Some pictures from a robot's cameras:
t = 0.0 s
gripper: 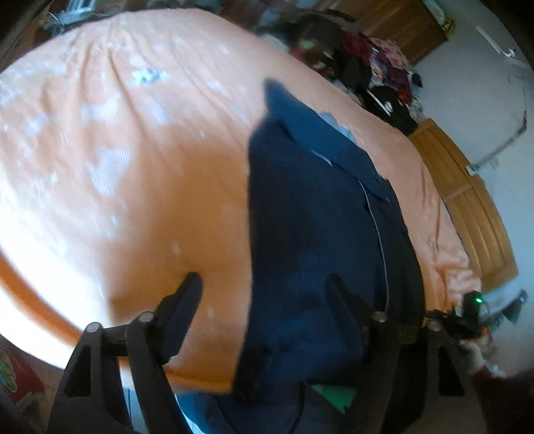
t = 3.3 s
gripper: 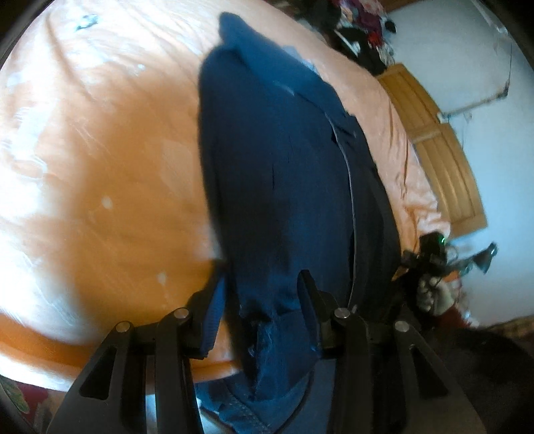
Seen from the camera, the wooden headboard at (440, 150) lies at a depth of 106.2 cm.
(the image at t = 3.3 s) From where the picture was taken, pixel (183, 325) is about 7.0 cm away.
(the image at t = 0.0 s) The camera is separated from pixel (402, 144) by 113.0 cm.
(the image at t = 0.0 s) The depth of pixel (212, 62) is 33.5 cm.
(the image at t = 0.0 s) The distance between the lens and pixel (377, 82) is 134.9 cm.
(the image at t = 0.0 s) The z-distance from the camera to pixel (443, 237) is 76.1 cm.
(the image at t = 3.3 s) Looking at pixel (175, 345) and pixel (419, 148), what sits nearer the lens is pixel (175, 345).
